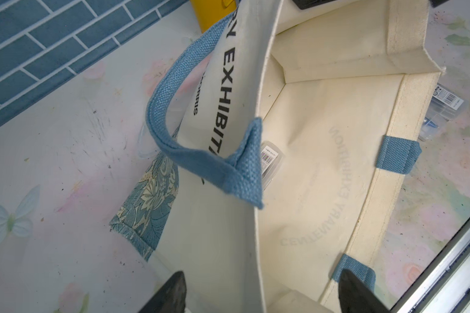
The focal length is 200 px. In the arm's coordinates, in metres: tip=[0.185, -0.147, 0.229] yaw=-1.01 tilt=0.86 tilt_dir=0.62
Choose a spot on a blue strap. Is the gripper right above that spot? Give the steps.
Blue strap: pixel (399, 153)
Spot straight below the gripper: (273, 254)
Offset right in the image ≈ 0.150 m
Offset up in the image ≈ 0.102 m
Image right, in the arm's axes = (cos(yaw), sin(yaw)) = (cos(-1.01), sin(-1.01)) = (0.532, -0.847)
Image up, in the arm's axes = (-sin(yaw), cos(yaw)) = (0.847, 0.532)
Move = offset right × image right + offset up × image up = 0.150 × (0.532, -0.847) + 0.102 × (0.847, 0.532) = (0.166, -0.073) m
Target = tip + move = (0.185, -0.147) + (0.166, -0.073) = (0.351, -0.220) m
Distance to move = √(0.166² + (-0.073)²) = 0.181 m
Lined up (within 0.02 m)? 0.181 ≥ 0.02, so no
